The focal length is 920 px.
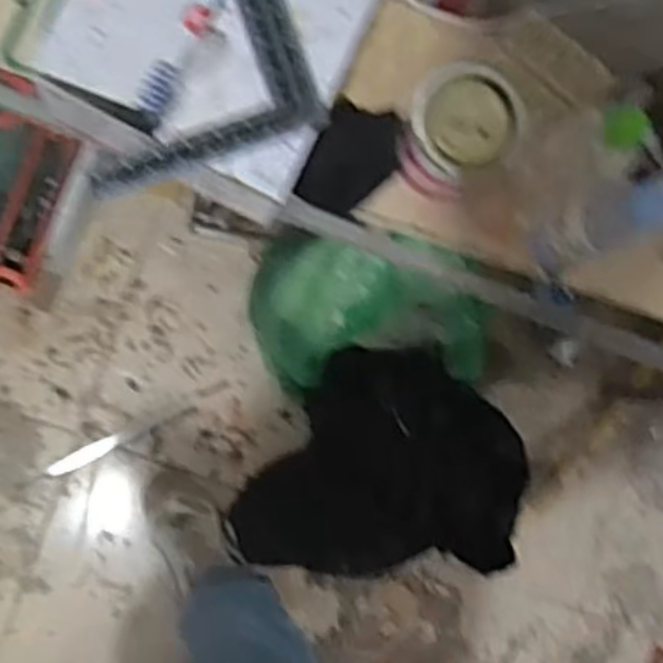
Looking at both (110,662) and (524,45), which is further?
(110,662)

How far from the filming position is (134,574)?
1385 mm

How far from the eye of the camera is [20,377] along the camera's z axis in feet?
4.42

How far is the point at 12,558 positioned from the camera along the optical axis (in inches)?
53.43

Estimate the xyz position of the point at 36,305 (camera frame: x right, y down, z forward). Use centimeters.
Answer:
(-43.8, -3.9, 133.8)

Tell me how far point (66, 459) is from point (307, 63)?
2.765 feet

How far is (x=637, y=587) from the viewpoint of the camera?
148.1 cm

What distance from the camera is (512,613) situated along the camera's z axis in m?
1.44

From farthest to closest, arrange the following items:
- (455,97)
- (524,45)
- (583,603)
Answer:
(583,603)
(524,45)
(455,97)

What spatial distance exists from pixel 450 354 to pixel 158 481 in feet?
1.58

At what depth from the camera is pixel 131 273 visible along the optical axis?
1.38 metres

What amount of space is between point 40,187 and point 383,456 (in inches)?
24.65

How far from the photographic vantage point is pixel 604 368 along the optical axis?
146.5 centimetres

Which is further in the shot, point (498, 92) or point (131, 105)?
point (498, 92)

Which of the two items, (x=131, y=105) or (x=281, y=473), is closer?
(x=131, y=105)

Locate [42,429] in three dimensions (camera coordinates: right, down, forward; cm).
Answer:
(-43.6, 14.7, 135.9)

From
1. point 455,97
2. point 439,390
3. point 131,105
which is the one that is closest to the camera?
point 131,105

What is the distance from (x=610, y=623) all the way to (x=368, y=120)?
0.96 metres

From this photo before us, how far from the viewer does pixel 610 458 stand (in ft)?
4.88

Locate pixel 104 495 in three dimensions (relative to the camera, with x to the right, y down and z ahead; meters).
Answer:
(-0.347, 0.250, 1.381)

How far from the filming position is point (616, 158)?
0.80 m

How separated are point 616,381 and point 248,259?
1.994 ft

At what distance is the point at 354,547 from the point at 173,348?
40.7cm
